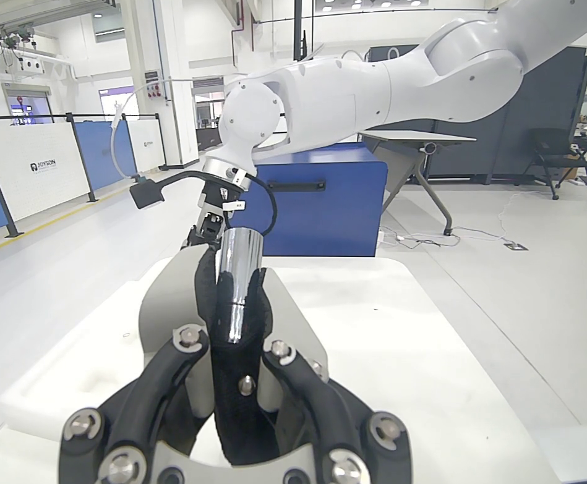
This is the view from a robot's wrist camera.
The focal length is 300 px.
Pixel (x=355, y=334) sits 0.5 m from the camera.
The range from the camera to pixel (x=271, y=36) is 7.1 m.
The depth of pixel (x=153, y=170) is 5.8 m.
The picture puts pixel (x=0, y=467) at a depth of 0.2 m.
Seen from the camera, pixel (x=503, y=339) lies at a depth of 1.4 m.
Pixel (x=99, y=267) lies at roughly 2.0 m from the camera.
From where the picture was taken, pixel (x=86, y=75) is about 5.7 m away.
